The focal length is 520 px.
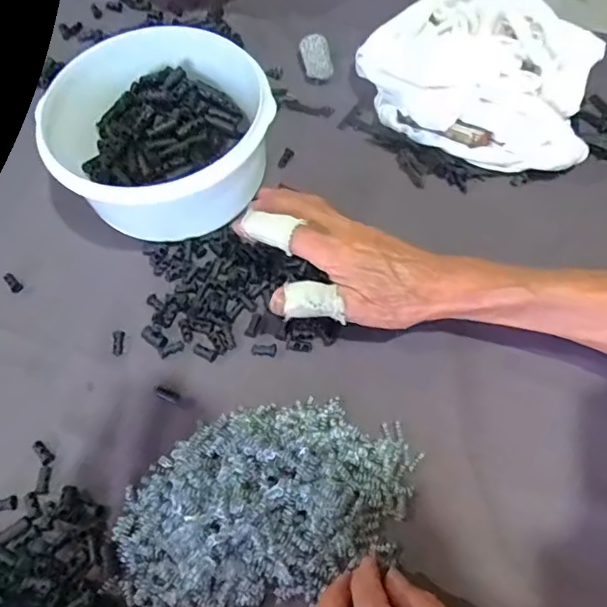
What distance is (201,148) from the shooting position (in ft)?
1.355

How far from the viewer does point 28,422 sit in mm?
351

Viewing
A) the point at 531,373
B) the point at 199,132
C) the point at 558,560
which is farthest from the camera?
the point at 199,132

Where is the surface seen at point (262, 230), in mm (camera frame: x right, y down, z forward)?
(-27, -48, 341)

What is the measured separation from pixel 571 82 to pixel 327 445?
13.92 inches

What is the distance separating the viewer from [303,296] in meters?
0.326

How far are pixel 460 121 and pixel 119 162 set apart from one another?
274 mm

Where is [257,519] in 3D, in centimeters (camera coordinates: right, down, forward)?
(-2.7, 12.5, 29.9)

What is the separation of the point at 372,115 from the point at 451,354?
22.1 centimetres

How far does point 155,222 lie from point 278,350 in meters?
0.140

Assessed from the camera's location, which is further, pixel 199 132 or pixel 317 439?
pixel 199 132

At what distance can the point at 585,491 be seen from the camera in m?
0.312

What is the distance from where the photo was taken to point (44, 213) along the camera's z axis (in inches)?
16.29

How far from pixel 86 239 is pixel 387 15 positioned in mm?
358

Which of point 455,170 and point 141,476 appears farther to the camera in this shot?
point 455,170

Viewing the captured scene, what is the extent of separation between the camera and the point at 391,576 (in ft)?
0.914

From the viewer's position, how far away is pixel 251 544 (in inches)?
11.64

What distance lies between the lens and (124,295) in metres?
0.388

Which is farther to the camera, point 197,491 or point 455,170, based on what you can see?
point 455,170

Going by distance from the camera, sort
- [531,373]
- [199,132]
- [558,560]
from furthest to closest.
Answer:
[199,132]
[531,373]
[558,560]

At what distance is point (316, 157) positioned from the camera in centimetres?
43.7

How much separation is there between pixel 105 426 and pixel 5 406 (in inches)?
2.93

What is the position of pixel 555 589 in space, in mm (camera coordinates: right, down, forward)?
(142, 161, 292)
